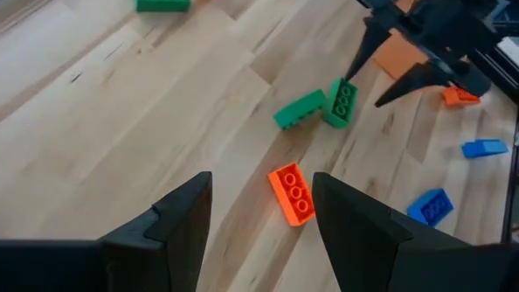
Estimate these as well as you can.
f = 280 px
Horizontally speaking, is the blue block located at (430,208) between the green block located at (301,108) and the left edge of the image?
No
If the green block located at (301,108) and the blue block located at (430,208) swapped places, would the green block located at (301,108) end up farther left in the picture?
No
